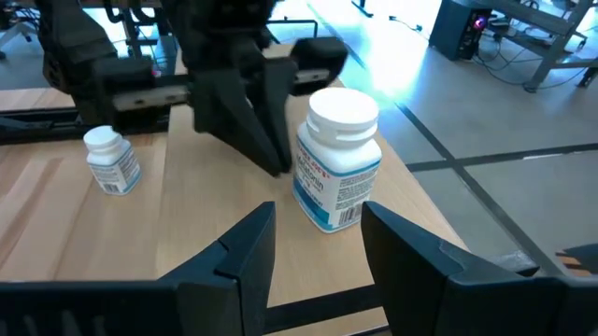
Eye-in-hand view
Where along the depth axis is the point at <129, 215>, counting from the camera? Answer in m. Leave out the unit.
0.382
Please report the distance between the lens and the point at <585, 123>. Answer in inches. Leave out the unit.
88.6
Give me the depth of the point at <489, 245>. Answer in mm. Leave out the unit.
1387
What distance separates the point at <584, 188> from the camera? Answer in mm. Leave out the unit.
1713
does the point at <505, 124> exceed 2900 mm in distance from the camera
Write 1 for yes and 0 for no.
0
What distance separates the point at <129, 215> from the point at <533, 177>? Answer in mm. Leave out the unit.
2101
